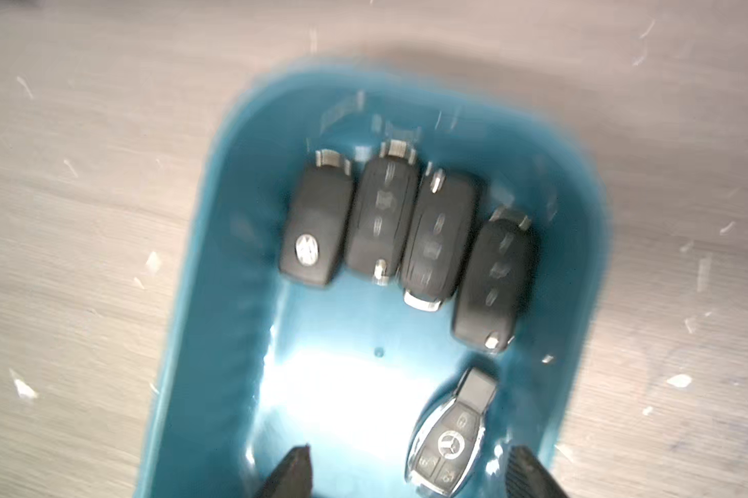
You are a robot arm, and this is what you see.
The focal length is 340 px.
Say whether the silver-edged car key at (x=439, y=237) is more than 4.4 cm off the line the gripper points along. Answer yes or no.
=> no
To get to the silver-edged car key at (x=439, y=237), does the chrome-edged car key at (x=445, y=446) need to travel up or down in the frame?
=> up
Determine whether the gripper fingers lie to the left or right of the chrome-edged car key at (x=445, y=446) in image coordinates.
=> left
